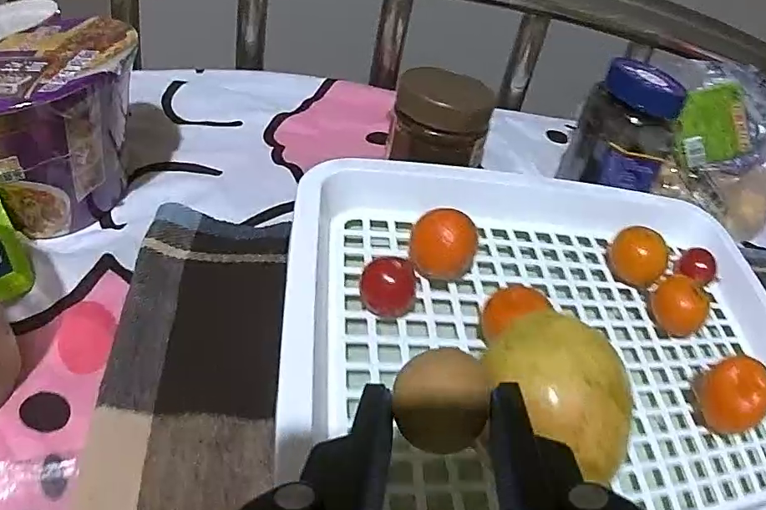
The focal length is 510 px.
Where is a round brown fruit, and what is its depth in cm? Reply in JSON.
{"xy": [442, 418], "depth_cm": 11.5}
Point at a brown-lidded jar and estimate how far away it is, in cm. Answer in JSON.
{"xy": [442, 118], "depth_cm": 33.7}
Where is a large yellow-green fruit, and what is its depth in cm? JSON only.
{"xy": [567, 393], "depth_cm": 17.3}
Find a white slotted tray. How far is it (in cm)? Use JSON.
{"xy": [312, 293], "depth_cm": 23.4}
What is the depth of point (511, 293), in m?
0.254
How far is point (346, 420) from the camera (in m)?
0.218
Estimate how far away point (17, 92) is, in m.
0.193
